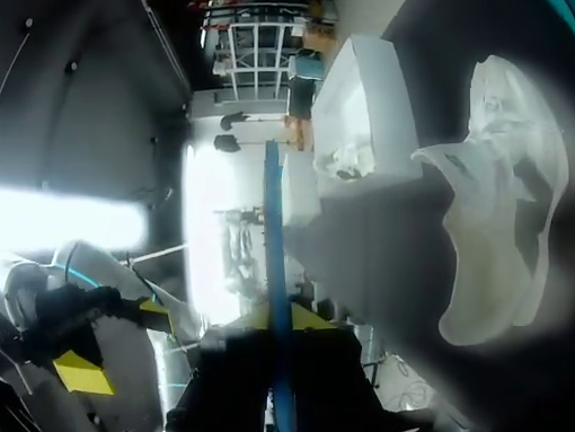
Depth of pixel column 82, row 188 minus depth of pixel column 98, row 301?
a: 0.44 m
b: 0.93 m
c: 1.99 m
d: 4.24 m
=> c
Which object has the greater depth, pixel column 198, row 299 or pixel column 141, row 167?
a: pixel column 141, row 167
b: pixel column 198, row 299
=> b
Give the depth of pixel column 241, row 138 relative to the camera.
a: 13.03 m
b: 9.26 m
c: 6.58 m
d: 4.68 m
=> d
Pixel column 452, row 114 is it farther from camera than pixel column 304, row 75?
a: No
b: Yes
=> a
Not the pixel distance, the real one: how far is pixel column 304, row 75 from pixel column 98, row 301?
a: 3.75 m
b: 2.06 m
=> a
